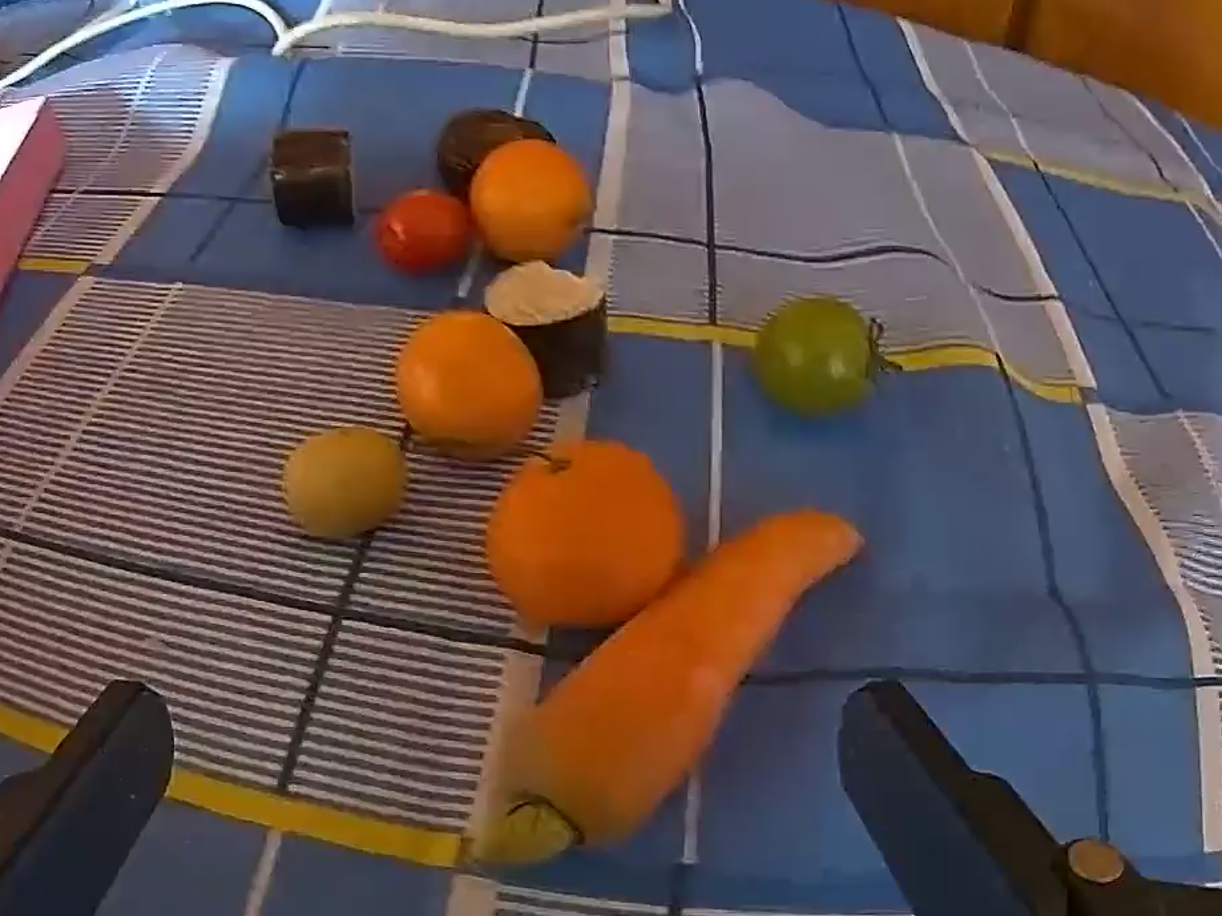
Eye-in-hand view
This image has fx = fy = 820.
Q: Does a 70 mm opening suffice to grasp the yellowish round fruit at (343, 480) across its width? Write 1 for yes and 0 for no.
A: 1
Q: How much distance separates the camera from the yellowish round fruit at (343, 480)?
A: 176 mm
